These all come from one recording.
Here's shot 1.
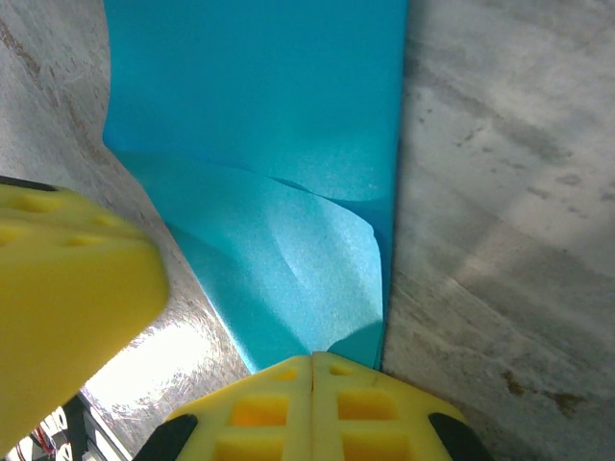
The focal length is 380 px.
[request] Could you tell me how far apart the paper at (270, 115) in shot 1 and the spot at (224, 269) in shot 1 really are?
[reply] 4.6 cm
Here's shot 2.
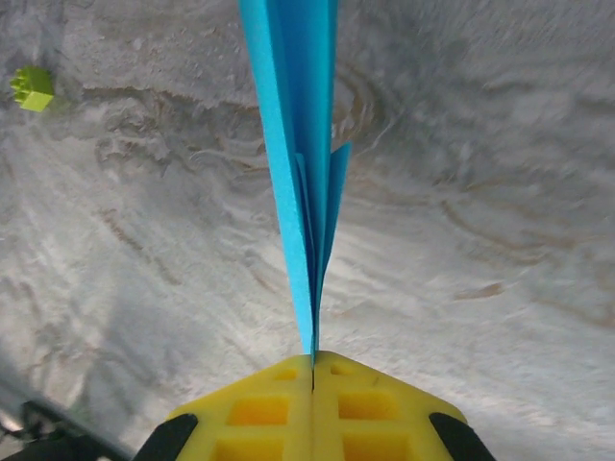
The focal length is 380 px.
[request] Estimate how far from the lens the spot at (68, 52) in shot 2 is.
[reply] About 37.0 cm.
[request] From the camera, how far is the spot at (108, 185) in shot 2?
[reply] Roughly 34.5 cm.
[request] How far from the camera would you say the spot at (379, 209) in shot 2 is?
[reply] It's about 21.4 cm away.
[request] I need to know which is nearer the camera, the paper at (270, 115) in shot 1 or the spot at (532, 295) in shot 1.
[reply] The spot at (532, 295) in shot 1, by the look of it.
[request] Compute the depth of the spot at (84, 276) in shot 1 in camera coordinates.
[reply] Its depth is about 6.5 cm.
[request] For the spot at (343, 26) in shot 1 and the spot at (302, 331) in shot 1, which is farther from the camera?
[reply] Farther: the spot at (302, 331) in shot 1
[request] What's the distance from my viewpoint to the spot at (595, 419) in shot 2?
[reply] It's 16.7 cm away.
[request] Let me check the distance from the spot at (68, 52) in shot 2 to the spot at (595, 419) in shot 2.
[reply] Best guess: 49.6 cm.
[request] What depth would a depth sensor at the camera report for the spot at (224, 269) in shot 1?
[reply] It's 10.6 cm away.
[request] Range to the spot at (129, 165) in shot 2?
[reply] 32.8 cm from the camera.
